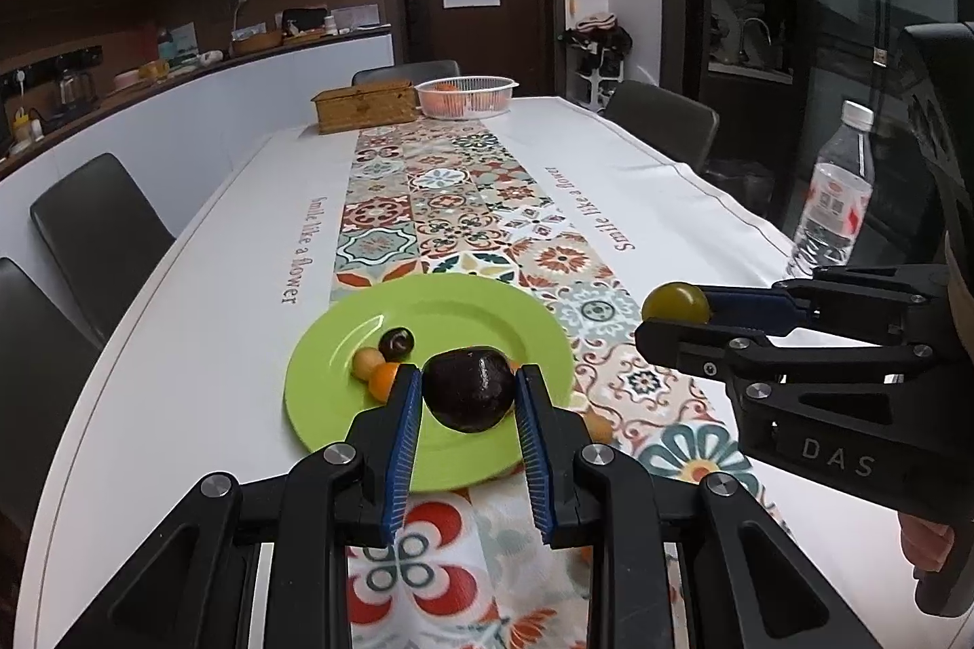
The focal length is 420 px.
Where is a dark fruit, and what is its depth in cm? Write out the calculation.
Pixel: (470, 386)
Endpoints: (469, 348), (469, 432)
Size in the image = 432 - 348 = 84 px
Real size ~ 2.5 cm
Distance = focal length * real size / size in the image = 420 * 2.5 / 84 = 12.5 cm
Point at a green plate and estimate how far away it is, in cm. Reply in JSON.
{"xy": [447, 312], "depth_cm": 37.1}
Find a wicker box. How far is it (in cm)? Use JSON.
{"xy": [368, 104], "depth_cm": 96.1}
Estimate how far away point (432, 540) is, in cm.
20.9
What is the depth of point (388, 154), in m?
0.784
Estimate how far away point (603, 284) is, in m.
0.403
